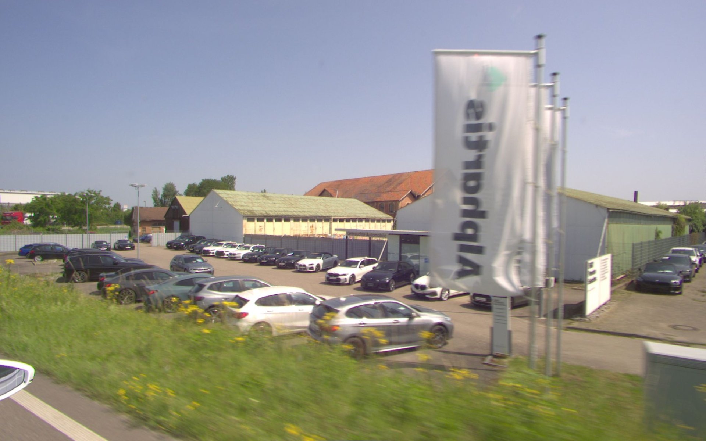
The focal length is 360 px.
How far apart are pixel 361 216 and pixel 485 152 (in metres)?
54.7

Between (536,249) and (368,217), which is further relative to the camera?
(368,217)

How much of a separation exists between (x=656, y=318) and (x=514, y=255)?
12.5 m

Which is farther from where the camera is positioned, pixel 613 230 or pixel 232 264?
pixel 232 264

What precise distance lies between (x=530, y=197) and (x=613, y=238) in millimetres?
21017

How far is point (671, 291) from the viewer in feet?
57.3

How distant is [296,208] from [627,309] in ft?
149

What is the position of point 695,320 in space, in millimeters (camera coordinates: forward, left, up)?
(13345, -12643, -3325)

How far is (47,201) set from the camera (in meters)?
68.1

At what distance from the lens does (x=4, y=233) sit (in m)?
54.0

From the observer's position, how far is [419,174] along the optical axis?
78.9 meters

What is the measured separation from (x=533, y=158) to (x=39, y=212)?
87533 millimetres

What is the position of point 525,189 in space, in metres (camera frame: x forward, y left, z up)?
(5.37, -2.56, 0.55)

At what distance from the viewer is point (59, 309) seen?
20.4 feet

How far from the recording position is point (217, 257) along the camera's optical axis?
38.9m

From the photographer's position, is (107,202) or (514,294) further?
(107,202)

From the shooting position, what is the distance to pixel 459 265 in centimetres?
572

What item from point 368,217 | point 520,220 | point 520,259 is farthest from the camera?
point 368,217

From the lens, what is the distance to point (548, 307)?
53.4ft

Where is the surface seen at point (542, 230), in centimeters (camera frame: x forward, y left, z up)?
(666, -348, -6)

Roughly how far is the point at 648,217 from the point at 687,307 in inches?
785

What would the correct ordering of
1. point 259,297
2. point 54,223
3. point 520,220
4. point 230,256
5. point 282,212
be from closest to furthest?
1. point 520,220
2. point 259,297
3. point 230,256
4. point 282,212
5. point 54,223

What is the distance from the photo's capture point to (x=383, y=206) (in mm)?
71843
